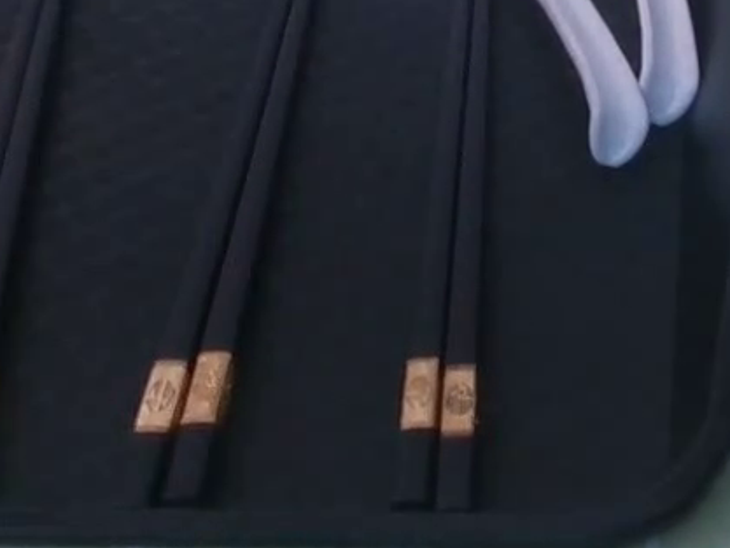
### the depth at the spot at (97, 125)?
435 mm

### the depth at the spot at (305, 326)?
363 mm

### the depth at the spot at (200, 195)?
405 mm

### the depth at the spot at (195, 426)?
339 mm

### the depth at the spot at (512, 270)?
368 mm

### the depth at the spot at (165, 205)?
403 mm

